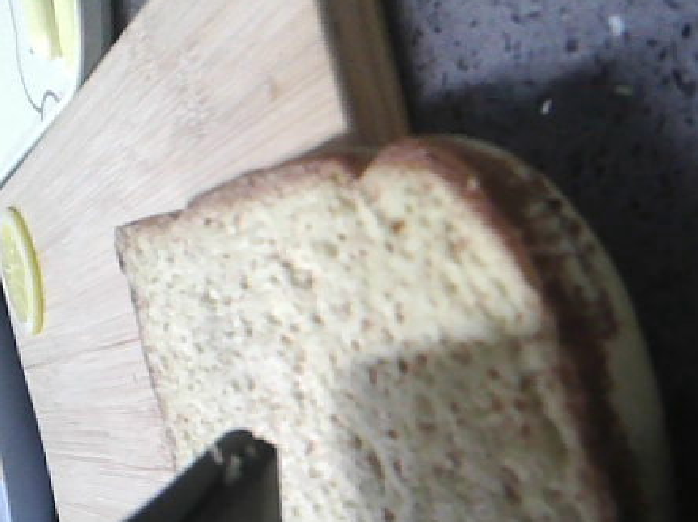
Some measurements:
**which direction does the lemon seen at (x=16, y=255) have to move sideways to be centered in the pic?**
right

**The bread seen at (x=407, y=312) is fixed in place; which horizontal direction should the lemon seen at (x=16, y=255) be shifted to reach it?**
right

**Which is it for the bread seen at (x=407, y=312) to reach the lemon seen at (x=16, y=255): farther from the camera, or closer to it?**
farther

